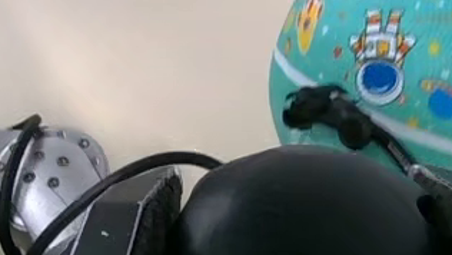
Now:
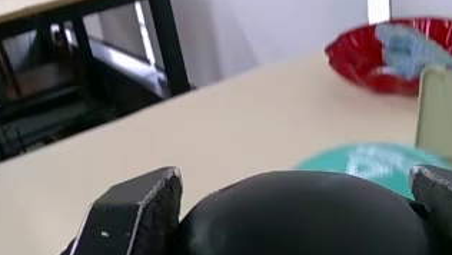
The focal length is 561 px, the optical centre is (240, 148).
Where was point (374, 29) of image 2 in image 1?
out of view
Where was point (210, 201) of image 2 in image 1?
on the gripper
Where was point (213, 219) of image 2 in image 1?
on the gripper
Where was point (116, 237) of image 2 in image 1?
on the gripper
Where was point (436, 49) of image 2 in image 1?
out of view
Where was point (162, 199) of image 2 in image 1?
on the gripper
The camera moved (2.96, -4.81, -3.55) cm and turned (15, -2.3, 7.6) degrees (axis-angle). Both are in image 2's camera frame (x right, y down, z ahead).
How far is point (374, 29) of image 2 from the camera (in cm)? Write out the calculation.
Same point in image 1: out of view, so can't triangulate
Depth by eye ≈ 84.6 cm
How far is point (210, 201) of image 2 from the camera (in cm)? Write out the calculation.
Same point in image 1: it moves with the camera, so can't triangulate
Depth by eye ≈ 8.7 cm
